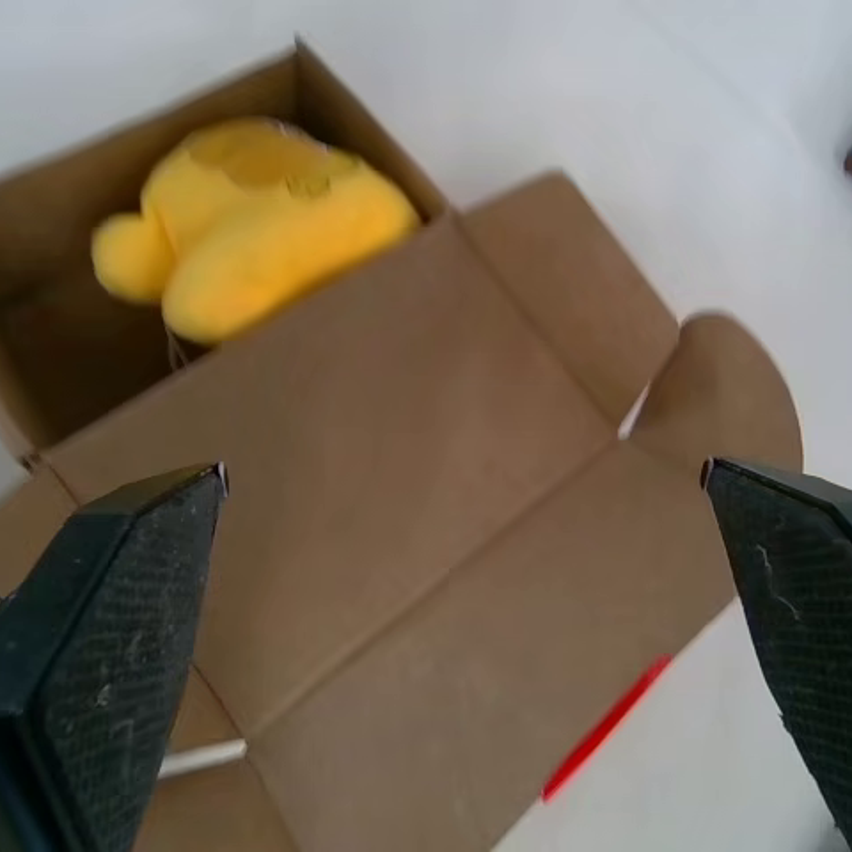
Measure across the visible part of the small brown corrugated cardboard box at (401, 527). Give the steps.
Physical size ~ 23.3 cm
Edges: (215, 91), (523, 812)
Size in pixels = sqrt((523 - 215)**2 + (812 - 91)**2) = 784 px
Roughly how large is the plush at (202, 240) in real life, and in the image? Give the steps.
Physical size ~ 8.7 cm
Edges: (112, 292), (352, 154)
Size in pixels = sqrt((352 - 112)**2 + (292 - 154)**2) = 277 px
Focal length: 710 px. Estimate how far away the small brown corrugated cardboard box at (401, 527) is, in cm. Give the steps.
Depth = focal length * physical size / size in pixels = 710 * 23.3 / 784 = 21.1 cm
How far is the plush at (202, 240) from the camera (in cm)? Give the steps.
Depth = focal length * physical size / size in pixels = 710 * 8.7 / 277 = 22.3 cm
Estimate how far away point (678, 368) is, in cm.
21.9
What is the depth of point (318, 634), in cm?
18.0
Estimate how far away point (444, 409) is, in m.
0.202
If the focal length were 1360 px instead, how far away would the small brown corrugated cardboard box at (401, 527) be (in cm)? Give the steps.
Depth = focal length * physical size / size in pixels = 1360 * 23.3 / 784 = 40.4 cm
